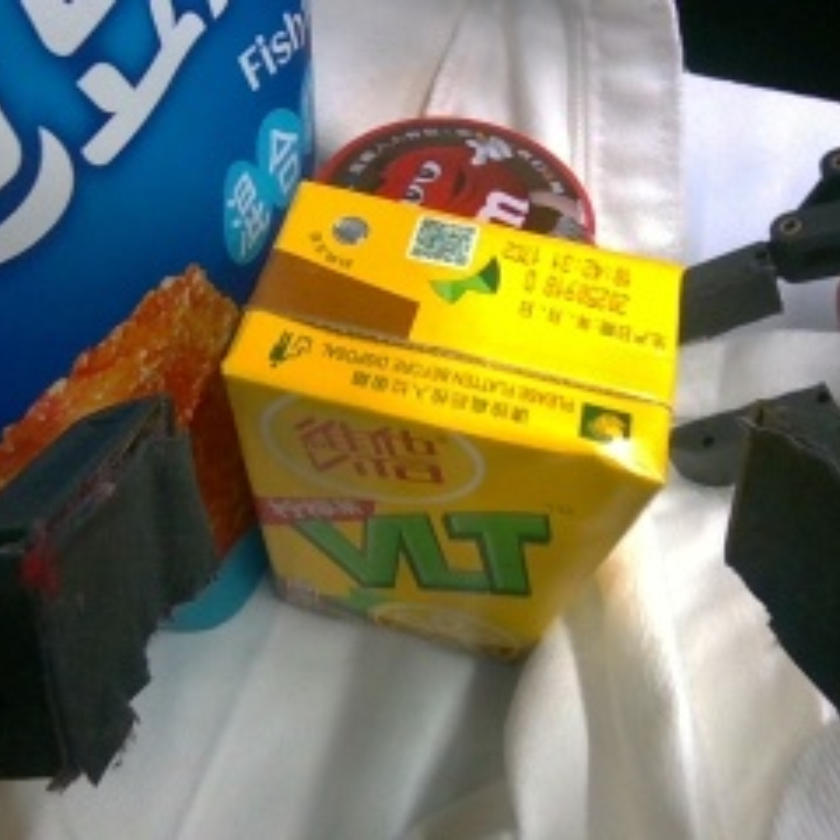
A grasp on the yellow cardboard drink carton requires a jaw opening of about 61 mm.
